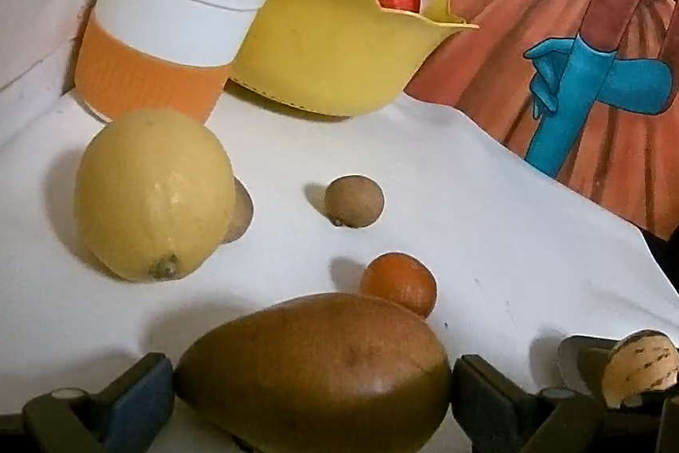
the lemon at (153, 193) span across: 5.5 cm.
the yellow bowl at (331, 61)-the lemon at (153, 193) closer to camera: The lemon.
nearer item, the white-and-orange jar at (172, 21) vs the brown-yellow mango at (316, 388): The brown-yellow mango.
